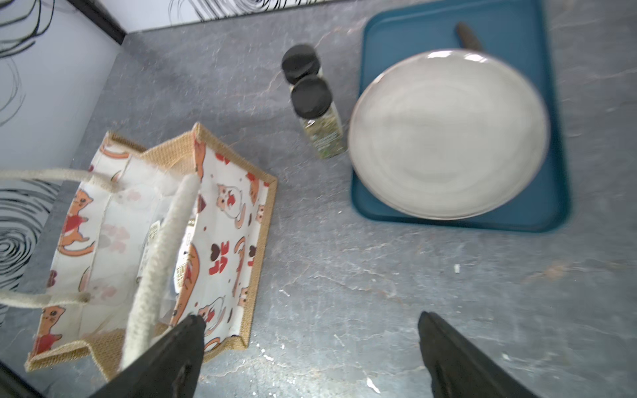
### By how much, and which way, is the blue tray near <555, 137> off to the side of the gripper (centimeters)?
26.3cm to the right

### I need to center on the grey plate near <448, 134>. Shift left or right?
Right

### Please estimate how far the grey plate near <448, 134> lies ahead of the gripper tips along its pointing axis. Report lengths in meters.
Approximately 0.214m

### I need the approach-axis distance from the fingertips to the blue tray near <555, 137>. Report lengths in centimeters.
Approximately 18.3cm

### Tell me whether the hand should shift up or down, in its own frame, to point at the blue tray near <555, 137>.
Up

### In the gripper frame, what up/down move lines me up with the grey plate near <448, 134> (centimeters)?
3.1cm up

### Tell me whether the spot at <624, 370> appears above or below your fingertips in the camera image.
Below

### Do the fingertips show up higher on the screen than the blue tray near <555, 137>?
No

